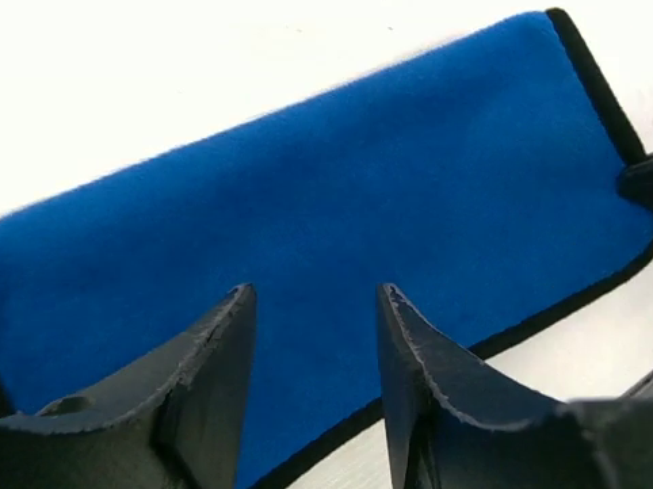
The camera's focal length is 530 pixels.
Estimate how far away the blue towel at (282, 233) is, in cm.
22.9
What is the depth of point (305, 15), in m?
0.257
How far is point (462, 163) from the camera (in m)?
0.246
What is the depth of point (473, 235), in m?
0.245
